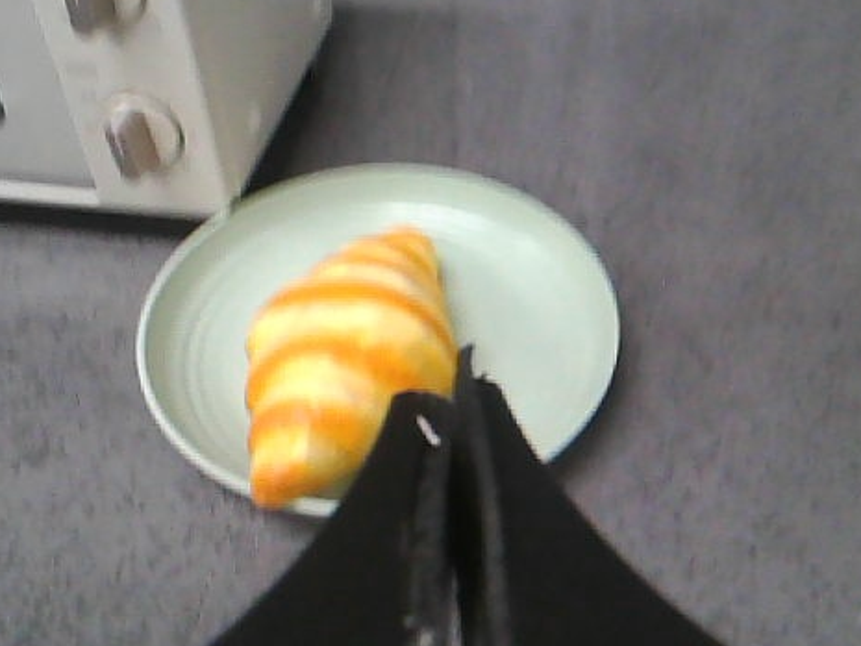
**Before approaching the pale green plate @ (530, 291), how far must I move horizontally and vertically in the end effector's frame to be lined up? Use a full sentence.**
The in-plane displacement from the gripper axis to the pale green plate @ (530, 291) amounts to 41 mm right and 112 mm down.

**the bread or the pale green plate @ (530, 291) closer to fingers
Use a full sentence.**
Of the bread and the pale green plate, the one closer to the gripper's fingertips is the bread.

